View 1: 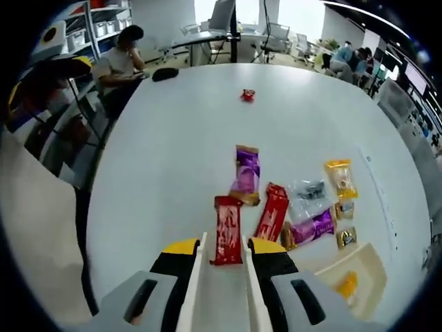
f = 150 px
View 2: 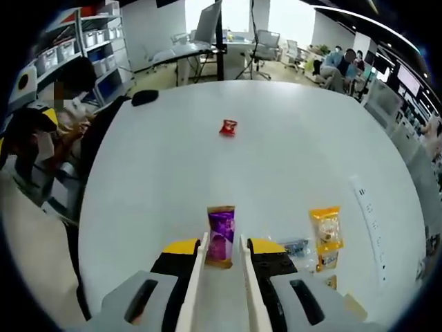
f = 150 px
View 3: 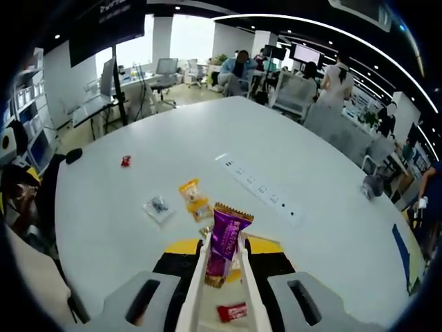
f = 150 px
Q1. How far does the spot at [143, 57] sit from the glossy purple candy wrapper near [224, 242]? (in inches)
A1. Somewhere around 187.4 inches.

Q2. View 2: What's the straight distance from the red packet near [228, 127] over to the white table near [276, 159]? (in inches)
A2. They're about 4.4 inches apart.

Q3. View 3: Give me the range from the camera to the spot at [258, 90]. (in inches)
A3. Close to 137.2 inches.

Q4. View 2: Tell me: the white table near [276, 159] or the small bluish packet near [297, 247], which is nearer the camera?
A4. The nearer one is the small bluish packet.

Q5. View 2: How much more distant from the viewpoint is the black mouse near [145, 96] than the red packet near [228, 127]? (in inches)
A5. The black mouse near [145, 96] is 3.6 inches farther back.

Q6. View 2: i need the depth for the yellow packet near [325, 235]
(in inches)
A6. I'd estimate 6.2 inches.

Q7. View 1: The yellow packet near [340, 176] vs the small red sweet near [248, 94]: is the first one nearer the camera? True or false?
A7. true

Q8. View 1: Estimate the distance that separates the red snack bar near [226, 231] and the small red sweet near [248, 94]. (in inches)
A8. Around 11.1 inches.

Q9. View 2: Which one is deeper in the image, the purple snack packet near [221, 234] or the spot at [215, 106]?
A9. The spot at [215, 106] is the farther one.

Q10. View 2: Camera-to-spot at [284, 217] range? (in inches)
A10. Looks like 7.6 inches.

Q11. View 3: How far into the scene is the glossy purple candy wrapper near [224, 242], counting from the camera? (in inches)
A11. Maybe 4.8 inches.

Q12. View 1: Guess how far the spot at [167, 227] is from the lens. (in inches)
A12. Around 6.6 inches.

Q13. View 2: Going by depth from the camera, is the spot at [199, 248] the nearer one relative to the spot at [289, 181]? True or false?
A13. true

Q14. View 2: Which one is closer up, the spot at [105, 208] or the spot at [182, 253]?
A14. The spot at [182, 253].

